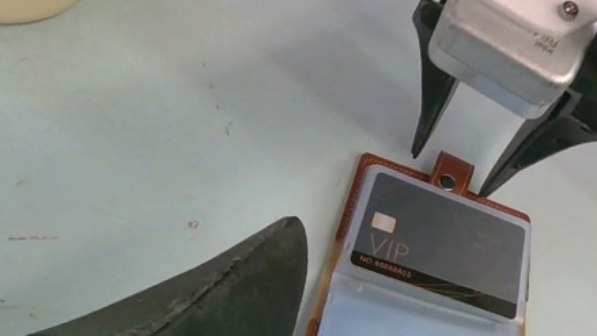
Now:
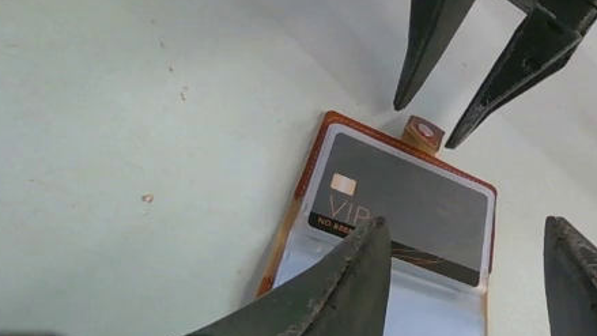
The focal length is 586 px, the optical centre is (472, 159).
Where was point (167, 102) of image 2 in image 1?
[214, 137]
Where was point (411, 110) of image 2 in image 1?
[439, 146]
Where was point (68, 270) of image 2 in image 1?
[122, 288]
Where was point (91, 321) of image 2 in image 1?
out of view
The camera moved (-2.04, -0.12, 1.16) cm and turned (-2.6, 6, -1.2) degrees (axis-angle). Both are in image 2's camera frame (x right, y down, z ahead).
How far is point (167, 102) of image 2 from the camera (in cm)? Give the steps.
Match in image 1: (214, 137)
Lens distortion: small
With the camera's turn undone = (214, 137) rotated by (2.6, -6, 1.2) degrees = (137, 102)
Disparity in x = 137 - 167 = -30 px
Pixels from centre = 137 - 472 = -335 px
Depth = (focal length * move right - pixels from centre * move ahead) / disparity = (586 * (-2.04) - (-335) * 1.16) / (-30) = (-1195.44 - (-388.6)) / (-30) = -806.84 / (-30) = 26.9 cm
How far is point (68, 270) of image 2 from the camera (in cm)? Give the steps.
Match in image 1: (122, 288)
Lens distortion: small
With the camera's turn undone = (122, 288) rotated by (2.6, -6, 1.2) degrees = (34, 260)
Disparity in x = 34 - 68 = -34 px
Pixels from centre = 34 - 472 = -438 px
Depth = (focal length * move right - pixels from centre * move ahead) / disparity = (586 * (-2.04) - (-438) * 1.16) / (-34) = (-1195.44 - (-508.08)) / (-34) = -687.36 / (-34) = 20.2 cm
